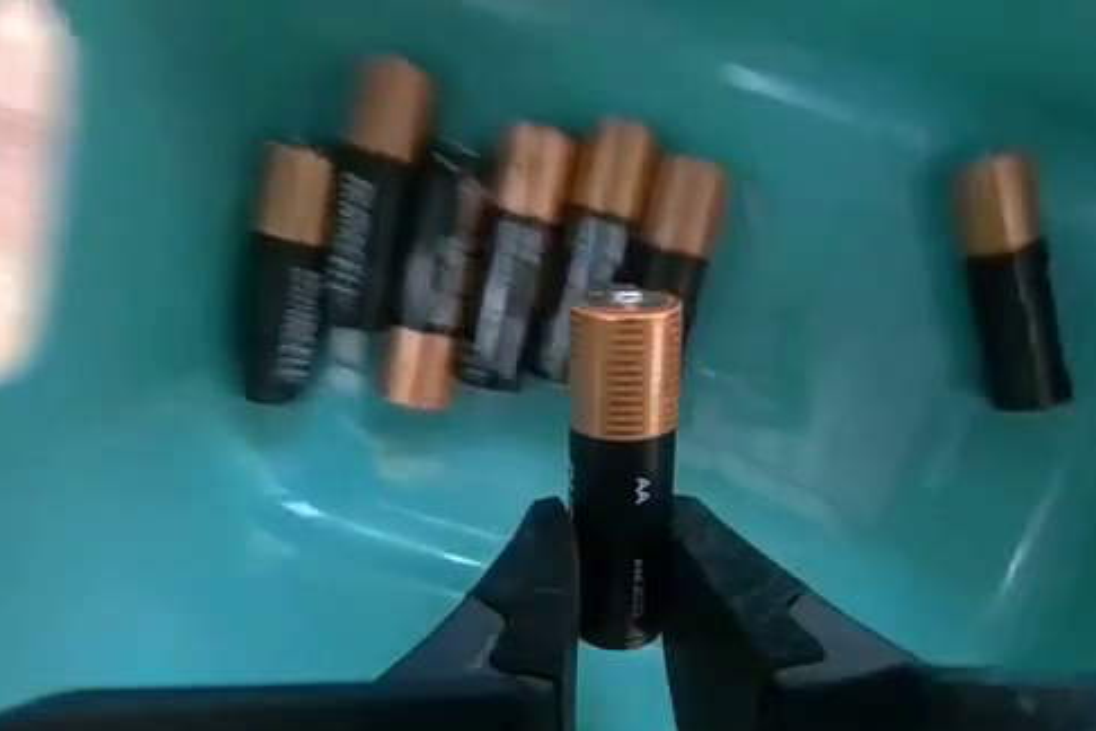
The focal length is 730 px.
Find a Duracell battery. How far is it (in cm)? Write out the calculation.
Position in the image: (382, 147)
Edges: (340, 362), (399, 56)
Size in the image = √((399 − 340)² + (362 − 56)²) = 312 px
True size ≈ 6.0 cm
Depth = focal length × true size ÷ size in the image = 730 × 6.0 ÷ 312 = 14.0 cm
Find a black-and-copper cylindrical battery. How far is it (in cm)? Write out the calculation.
Position in the image: (628, 319)
Edges: (612, 648), (629, 288)
Size in the image = √((629 − 612)² + (648 − 288)²) = 360 px
True size ≈ 4.7 cm
Depth = focal length × true size ÷ size in the image = 730 × 4.7 ÷ 360 = 9.5 cm
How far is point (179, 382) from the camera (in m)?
0.140
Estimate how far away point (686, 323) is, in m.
0.144
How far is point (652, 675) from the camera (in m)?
0.168
